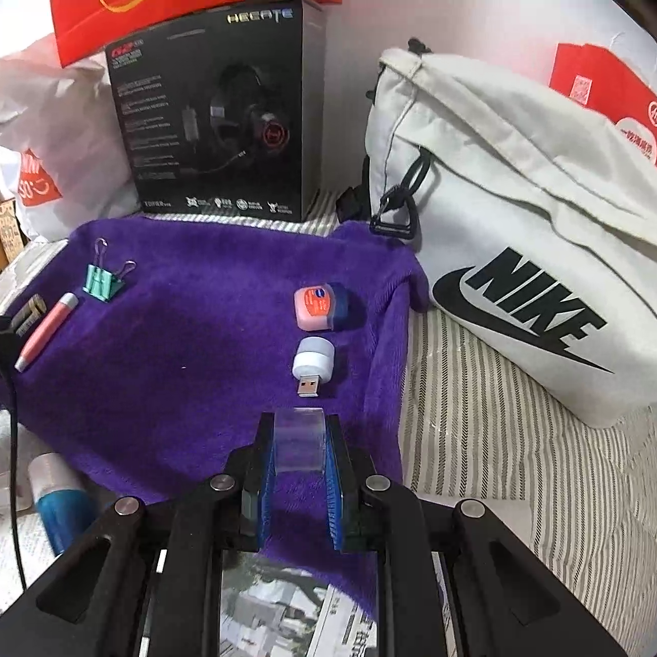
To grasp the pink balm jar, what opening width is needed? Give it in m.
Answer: 0.036 m
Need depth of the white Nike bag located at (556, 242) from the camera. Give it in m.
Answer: 0.129 m
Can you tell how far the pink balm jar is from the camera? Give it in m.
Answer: 0.205 m
